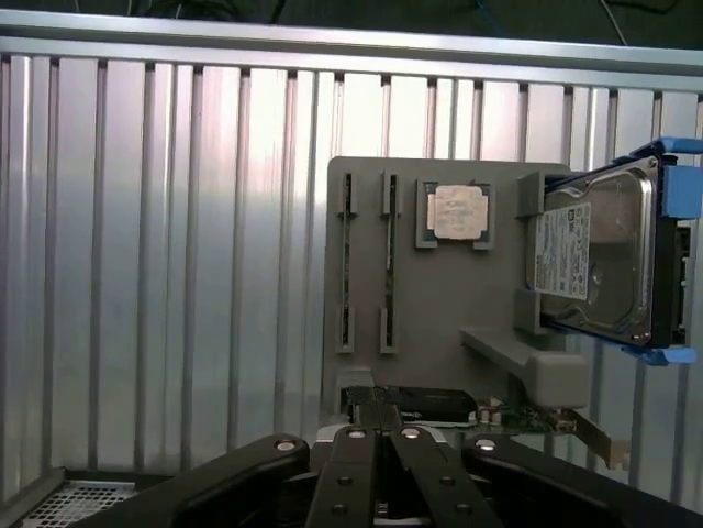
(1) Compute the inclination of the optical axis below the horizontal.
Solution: Approximately 88°.
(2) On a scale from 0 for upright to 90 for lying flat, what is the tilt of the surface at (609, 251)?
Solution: Approximately 2°.
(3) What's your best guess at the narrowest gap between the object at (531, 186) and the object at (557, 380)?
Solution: Approximately 9.0 centimetres.
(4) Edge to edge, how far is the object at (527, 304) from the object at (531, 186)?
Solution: Approximately 5.7 centimetres.
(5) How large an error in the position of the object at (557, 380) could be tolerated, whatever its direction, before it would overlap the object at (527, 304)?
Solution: Approximately 1.2 centimetres.
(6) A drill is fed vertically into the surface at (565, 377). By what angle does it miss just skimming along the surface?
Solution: Approximately 88°.
